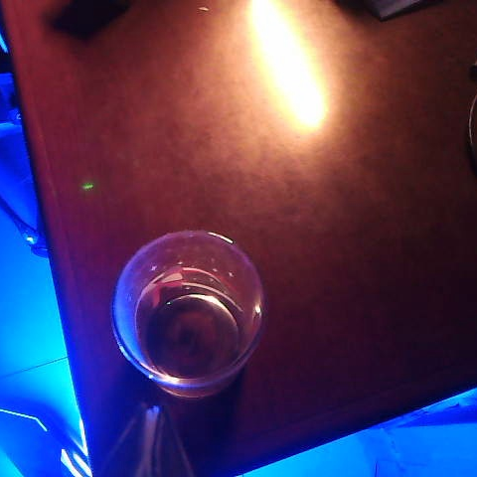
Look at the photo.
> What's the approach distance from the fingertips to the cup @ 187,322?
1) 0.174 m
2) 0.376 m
1) 0.174 m
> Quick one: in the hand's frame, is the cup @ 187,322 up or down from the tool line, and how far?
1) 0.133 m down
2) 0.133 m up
1) 0.133 m down
